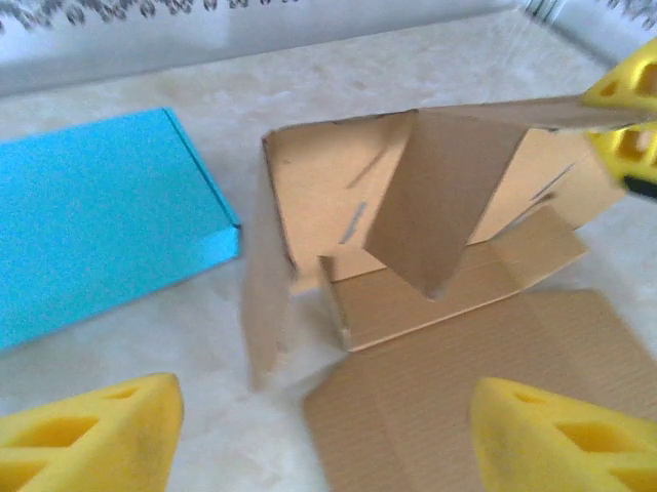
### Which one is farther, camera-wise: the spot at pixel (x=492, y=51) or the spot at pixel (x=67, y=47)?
spot at pixel (x=492, y=51)

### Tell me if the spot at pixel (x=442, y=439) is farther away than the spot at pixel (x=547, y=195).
nope

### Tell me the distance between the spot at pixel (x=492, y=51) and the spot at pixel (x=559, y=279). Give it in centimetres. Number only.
34.6

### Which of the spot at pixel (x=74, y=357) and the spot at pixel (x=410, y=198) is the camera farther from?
spot at pixel (x=74, y=357)

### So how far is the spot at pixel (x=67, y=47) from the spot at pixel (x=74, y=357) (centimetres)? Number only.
28.4

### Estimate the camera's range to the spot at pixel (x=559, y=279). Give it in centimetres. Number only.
31.3

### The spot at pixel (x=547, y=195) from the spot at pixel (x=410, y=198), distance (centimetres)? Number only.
18.9

